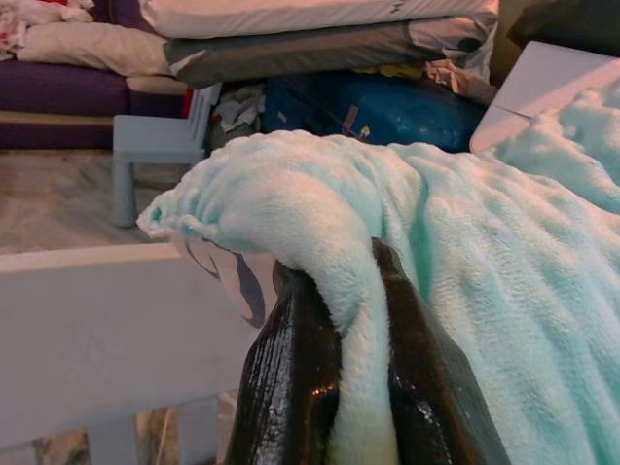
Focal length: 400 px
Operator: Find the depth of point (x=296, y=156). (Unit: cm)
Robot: 10.8
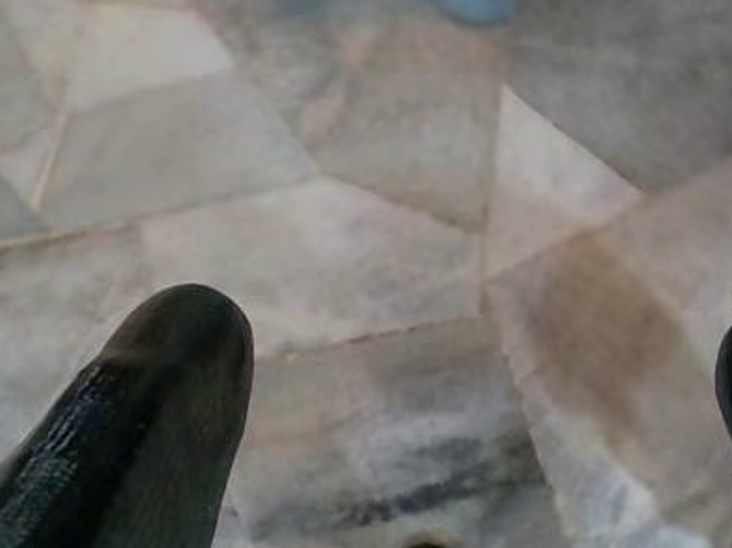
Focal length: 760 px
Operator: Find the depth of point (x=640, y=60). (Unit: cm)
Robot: 72.5
